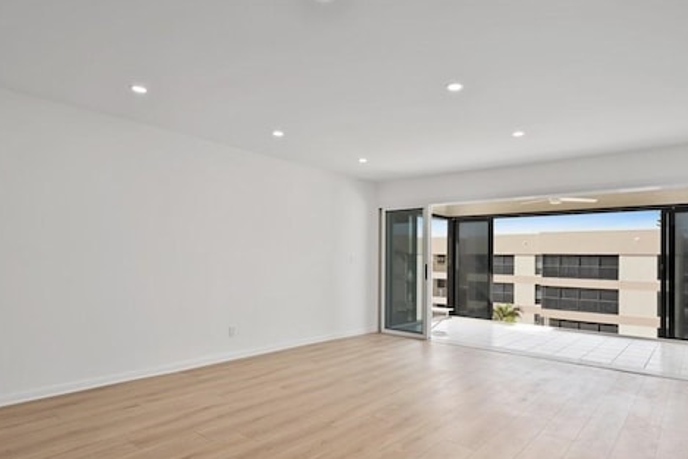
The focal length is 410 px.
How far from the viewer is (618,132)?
3.86m

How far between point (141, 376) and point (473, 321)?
602 centimetres

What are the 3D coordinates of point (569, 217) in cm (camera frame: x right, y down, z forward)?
(434, -22, 734)

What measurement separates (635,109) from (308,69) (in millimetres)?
2739

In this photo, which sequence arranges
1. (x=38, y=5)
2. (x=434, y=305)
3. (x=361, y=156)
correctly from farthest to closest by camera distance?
(x=434, y=305), (x=361, y=156), (x=38, y=5)

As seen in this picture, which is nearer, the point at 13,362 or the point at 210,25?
the point at 210,25

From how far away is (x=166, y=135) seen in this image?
4649mm

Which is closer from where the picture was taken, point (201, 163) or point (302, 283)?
point (201, 163)

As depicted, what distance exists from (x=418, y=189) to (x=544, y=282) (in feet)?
16.4

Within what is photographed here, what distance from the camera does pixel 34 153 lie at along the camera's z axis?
152 inches

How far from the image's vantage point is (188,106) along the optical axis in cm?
390

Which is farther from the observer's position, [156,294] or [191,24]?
[156,294]

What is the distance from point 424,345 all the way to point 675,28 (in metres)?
4.66

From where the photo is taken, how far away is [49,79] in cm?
351

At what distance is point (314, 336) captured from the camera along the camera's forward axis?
5.99m

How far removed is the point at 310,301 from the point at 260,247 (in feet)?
3.77

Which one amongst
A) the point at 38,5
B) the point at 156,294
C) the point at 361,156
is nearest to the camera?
the point at 38,5

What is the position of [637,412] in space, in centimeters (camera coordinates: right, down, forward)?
(240, 150, 294)

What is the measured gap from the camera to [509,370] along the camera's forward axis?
4.30m

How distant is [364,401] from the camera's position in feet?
11.3

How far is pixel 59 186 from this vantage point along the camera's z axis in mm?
3955

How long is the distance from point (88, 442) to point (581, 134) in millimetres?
4884

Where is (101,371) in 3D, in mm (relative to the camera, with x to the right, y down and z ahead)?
(-2251, 1363, 4054)
